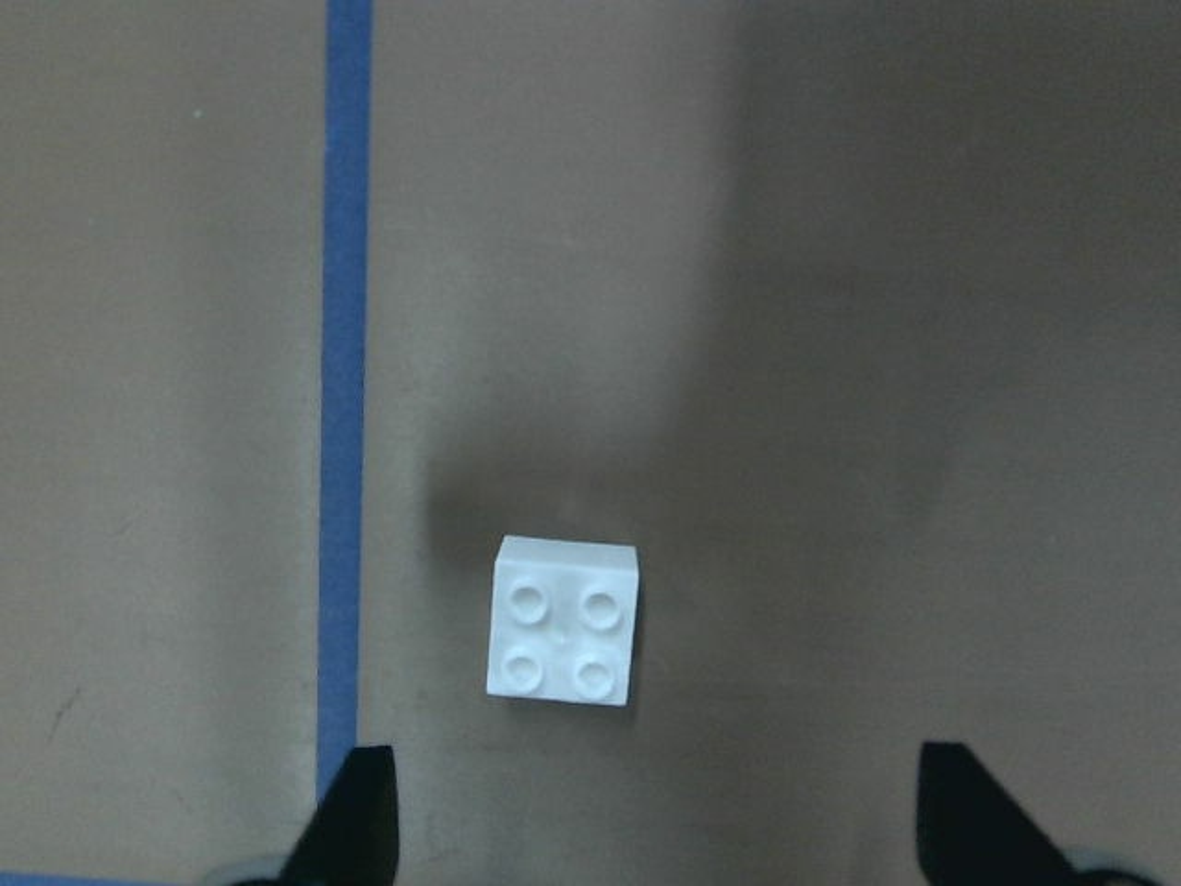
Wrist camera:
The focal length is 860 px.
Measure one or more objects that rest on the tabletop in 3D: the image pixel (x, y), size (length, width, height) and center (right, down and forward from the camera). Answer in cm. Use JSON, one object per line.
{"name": "white toy brick", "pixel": [563, 613], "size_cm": [3.5, 3.2, 2.2], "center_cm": [-0.6, 4.0, 20.1]}

